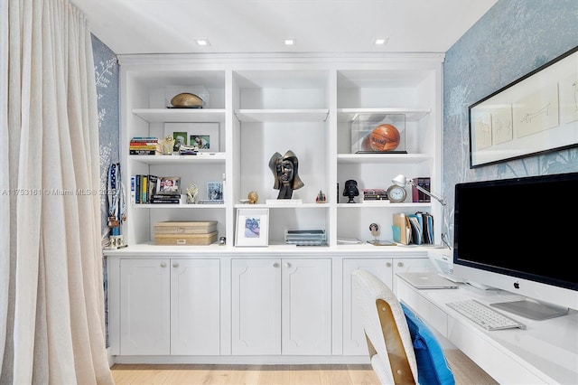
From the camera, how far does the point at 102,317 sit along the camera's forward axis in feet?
7.22

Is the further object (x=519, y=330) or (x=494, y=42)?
(x=494, y=42)

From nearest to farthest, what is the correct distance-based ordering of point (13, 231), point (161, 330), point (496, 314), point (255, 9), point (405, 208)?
point (496, 314) → point (13, 231) → point (255, 9) → point (161, 330) → point (405, 208)

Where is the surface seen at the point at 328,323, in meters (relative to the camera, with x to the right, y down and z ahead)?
(0.29, 0.98, 2.41)

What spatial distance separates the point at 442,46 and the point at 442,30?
0.26 m

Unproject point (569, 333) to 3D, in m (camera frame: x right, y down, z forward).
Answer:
(0.99, 0.50, 1.14)

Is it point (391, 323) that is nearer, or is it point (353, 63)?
point (391, 323)

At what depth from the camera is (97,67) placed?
231cm

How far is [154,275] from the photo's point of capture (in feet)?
7.95

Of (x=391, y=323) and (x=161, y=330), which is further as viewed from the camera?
(x=161, y=330)

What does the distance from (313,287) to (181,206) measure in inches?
47.7

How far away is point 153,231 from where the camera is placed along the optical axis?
2820mm

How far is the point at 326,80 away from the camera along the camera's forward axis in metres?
2.71

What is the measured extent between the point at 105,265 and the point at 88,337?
65 cm

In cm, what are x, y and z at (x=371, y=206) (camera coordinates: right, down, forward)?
(66, 11, 260)

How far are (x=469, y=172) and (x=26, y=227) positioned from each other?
8.41 feet

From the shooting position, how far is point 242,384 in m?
2.21

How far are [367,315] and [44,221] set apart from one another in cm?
164

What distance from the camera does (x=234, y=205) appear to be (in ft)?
8.50

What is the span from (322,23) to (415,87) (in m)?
1.24

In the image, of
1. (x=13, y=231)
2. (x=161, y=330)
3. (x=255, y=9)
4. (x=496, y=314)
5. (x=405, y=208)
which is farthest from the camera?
(x=405, y=208)

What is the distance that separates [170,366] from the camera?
244cm

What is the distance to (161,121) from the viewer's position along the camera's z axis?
2.91 m
